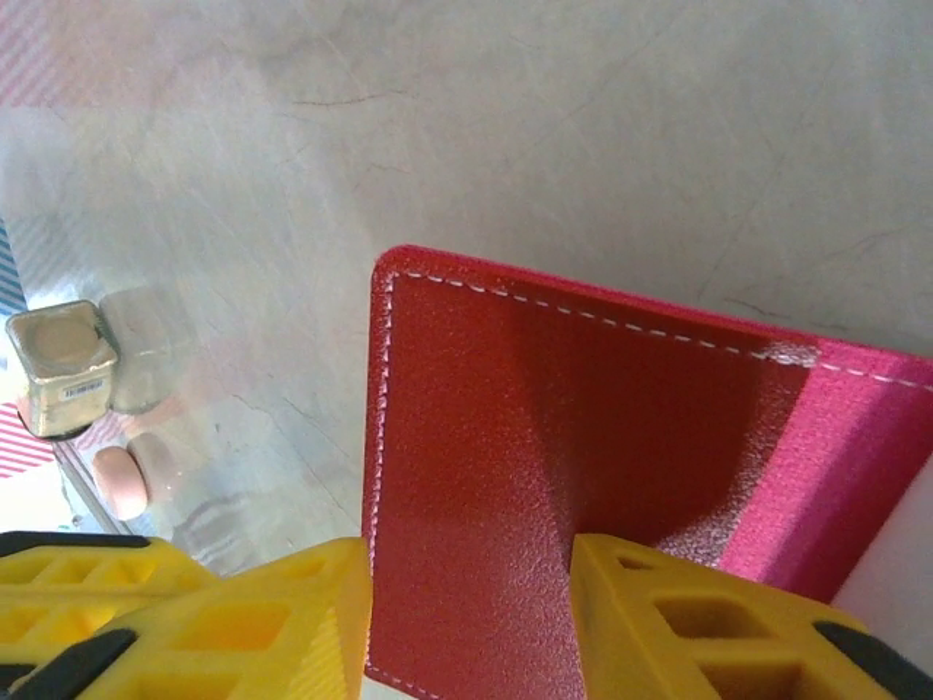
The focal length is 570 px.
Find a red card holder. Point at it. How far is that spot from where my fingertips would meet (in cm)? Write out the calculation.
Where the fingertips would meet: pixel (469, 568), depth ≈ 9.3 cm
Red card holder: pixel (545, 409), depth ≈ 8.4 cm
Ahead = object depth - fingertip depth = 8.4 - 9.3 = -0.9 cm
Right of the fingertips ≈ 1.1 cm
Down from the fingertips ≈ -2.7 cm
Straight-line distance = √(ahead² + right² + down²) = √((-0.9)² + 1.1² + (-2.7)²) = 3.1 cm
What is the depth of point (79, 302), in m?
0.31
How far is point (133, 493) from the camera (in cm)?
36.3
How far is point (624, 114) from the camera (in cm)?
8.9
